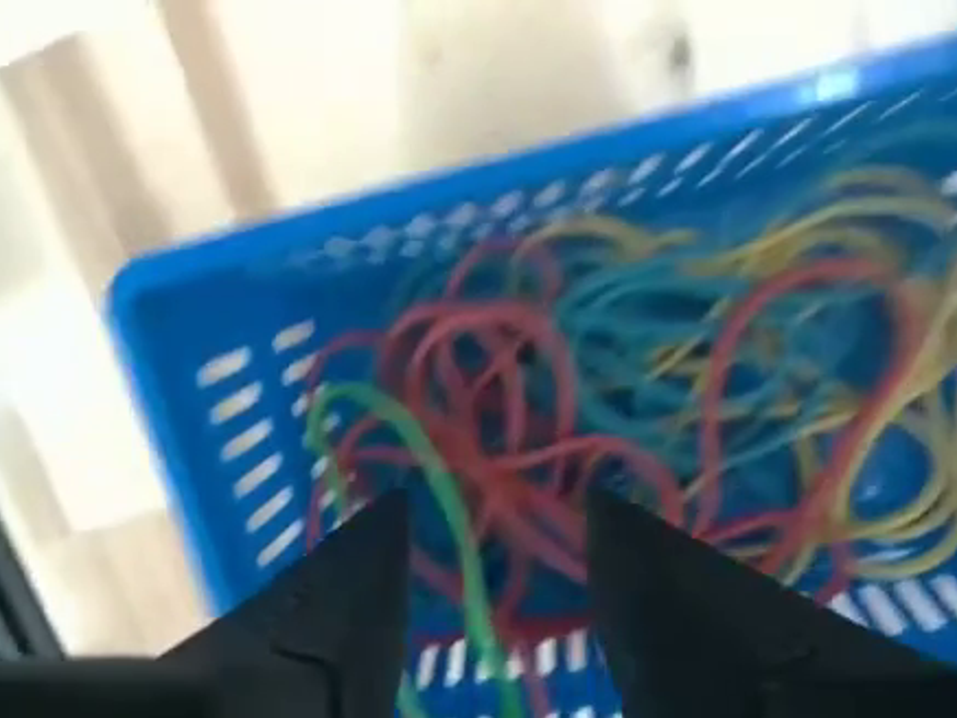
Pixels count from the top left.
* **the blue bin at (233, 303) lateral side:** Left.
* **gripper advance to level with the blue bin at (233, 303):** 1.3 inches.
